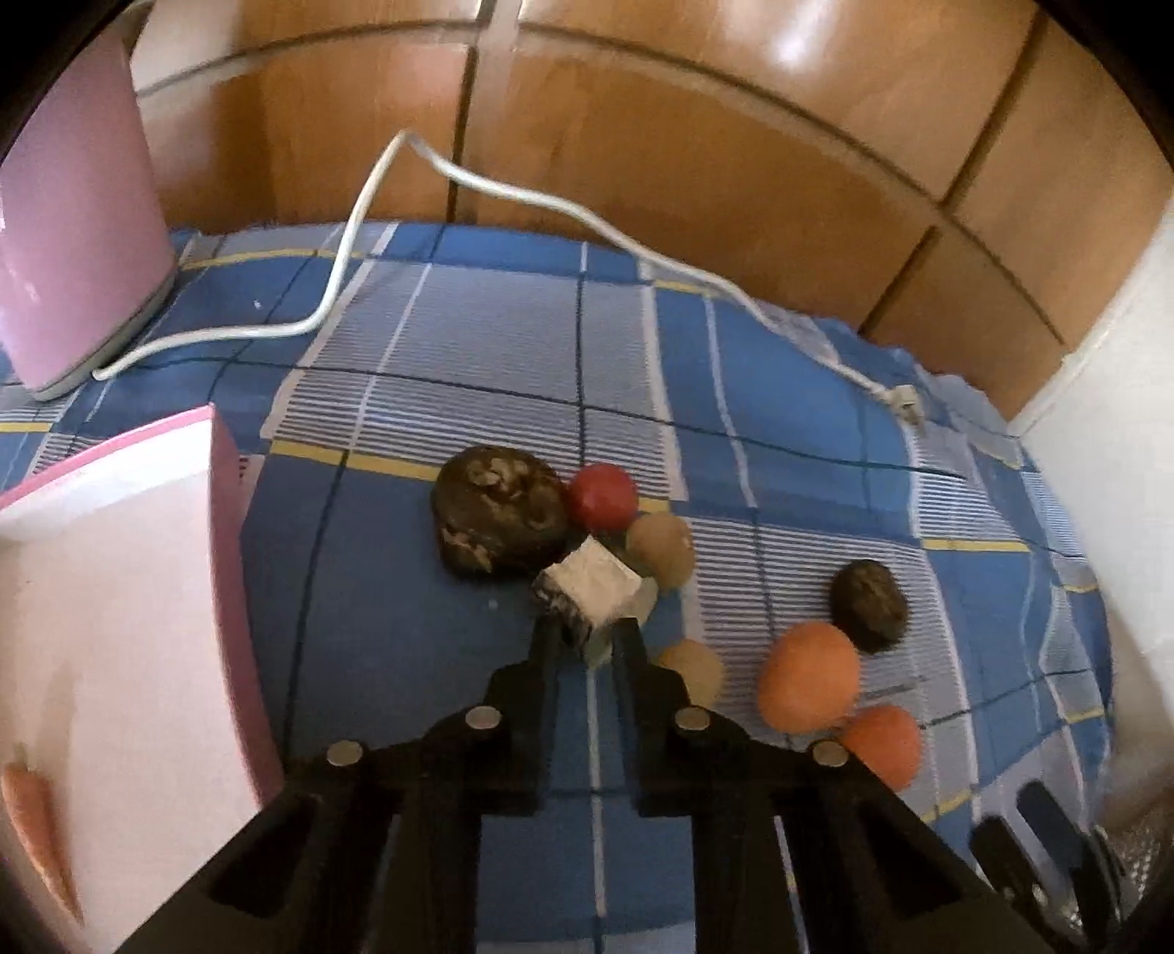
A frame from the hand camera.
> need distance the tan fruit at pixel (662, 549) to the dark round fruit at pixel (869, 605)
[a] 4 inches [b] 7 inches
a
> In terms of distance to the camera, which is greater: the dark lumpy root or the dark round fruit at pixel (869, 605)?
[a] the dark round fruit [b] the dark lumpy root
a
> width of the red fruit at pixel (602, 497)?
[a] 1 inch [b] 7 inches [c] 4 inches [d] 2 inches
a
